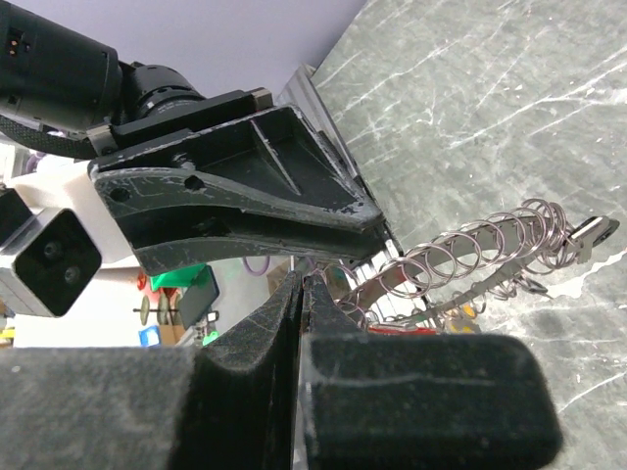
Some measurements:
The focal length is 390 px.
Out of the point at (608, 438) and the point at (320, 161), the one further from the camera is the point at (608, 438).
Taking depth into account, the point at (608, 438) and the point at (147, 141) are 39.9 centimeters apart.
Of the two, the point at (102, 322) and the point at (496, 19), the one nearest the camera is the point at (496, 19).
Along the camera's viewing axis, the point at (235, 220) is 19.3 centimeters out.
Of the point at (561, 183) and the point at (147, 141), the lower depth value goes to the point at (147, 141).
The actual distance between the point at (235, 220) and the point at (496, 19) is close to 41.6 centimeters.
